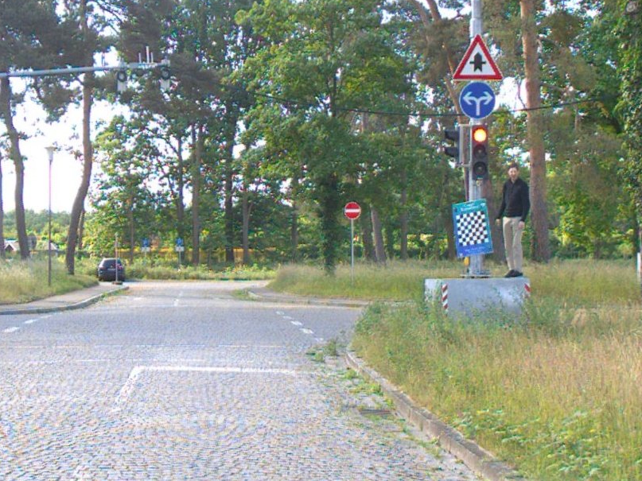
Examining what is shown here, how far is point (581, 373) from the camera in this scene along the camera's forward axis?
10.1 metres

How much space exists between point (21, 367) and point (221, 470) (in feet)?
29.9

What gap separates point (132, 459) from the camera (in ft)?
31.2

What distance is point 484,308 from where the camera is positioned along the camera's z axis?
20.7m

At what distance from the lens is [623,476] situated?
786 centimetres

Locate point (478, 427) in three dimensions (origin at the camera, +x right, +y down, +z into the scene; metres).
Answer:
(1.35, 1.53, 11.12)

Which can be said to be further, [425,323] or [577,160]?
[577,160]

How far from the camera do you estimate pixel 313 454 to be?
10.2m

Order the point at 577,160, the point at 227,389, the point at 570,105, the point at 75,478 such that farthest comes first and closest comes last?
the point at 570,105 > the point at 577,160 > the point at 227,389 > the point at 75,478

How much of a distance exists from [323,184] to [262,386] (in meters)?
37.0

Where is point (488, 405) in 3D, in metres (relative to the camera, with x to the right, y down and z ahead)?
(1.53, 1.44, 11.90)

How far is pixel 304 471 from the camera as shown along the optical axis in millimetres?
9310

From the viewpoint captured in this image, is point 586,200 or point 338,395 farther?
point 586,200

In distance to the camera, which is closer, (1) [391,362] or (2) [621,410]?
(2) [621,410]

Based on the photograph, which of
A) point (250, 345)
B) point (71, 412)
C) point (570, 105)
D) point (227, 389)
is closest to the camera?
point (71, 412)

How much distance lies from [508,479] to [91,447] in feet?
10.7

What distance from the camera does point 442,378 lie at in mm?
13613

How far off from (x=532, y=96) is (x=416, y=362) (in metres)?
30.3

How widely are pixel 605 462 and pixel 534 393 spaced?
6.95 feet

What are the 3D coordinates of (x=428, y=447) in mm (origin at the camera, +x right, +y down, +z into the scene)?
(937, 1735, 11372)

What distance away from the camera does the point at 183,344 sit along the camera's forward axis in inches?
869

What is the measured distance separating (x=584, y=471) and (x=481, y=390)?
151 inches

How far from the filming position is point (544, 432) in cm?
945
